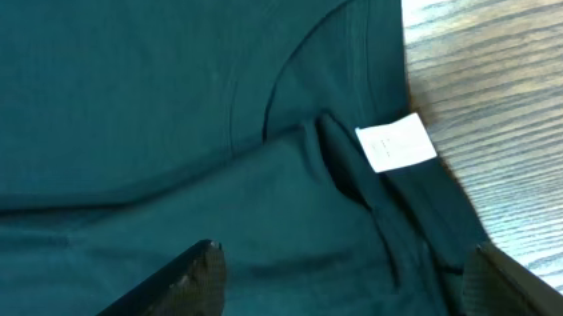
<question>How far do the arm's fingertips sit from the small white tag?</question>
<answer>0.138 meters</answer>
